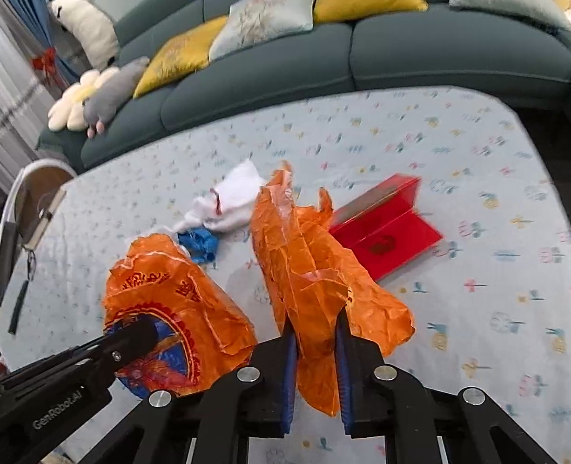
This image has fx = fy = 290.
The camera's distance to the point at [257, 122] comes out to 43.4 cm.
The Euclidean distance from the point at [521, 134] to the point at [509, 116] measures 4.0 cm.
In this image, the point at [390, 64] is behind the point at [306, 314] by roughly 53.7 cm.
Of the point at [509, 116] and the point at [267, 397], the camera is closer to the point at [267, 397].
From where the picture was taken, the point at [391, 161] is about 28.1 cm away.
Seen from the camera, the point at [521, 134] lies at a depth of 23.8 cm.
